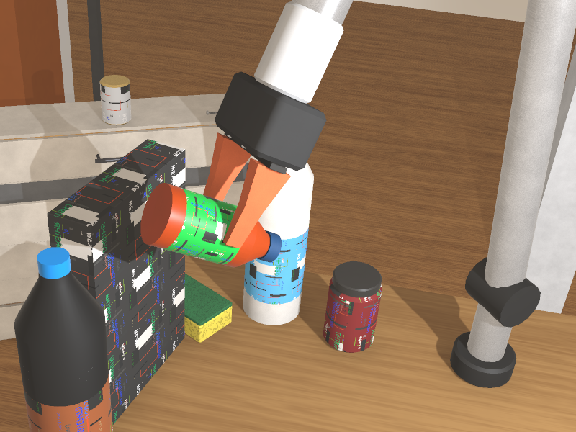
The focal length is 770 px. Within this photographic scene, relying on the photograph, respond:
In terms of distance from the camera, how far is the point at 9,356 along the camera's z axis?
212.7cm

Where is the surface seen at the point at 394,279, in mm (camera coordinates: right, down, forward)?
(358, 213, 2566)

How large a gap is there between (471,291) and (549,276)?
134.2 centimetres

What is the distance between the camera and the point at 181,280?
103.9cm

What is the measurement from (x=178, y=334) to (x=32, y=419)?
11.87 inches

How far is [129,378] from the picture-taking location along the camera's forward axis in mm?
968

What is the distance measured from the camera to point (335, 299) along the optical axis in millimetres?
1064

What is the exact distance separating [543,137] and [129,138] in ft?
4.266

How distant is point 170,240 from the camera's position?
69.2cm

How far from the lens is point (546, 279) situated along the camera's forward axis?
7.465 ft

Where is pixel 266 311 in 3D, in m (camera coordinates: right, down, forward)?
(-0.032, 0.141, 1.132)

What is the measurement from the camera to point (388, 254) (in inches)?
105.84

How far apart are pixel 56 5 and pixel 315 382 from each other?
2088mm

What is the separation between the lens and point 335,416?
1.001m

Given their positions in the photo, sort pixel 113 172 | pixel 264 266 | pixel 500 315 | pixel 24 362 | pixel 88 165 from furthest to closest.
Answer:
1. pixel 88 165
2. pixel 264 266
3. pixel 500 315
4. pixel 113 172
5. pixel 24 362

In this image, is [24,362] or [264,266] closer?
[24,362]

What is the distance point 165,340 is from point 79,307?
1.021 feet

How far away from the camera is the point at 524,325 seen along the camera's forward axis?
46.86 inches

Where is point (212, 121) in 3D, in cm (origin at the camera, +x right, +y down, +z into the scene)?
(-20.0, -24.9, 201.8)

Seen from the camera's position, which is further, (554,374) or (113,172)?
(554,374)

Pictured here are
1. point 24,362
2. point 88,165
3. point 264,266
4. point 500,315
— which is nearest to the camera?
point 24,362

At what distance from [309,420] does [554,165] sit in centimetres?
135.4
